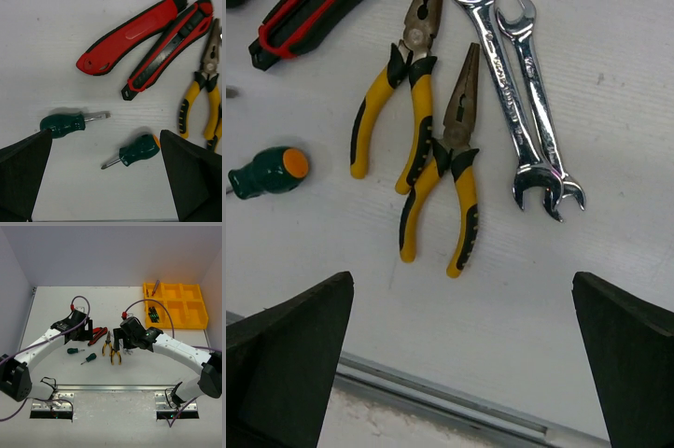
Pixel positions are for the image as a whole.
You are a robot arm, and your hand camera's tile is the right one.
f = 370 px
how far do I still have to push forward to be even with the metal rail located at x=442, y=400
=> 18 millimetres.
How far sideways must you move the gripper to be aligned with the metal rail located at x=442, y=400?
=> Left: 19 millimetres.
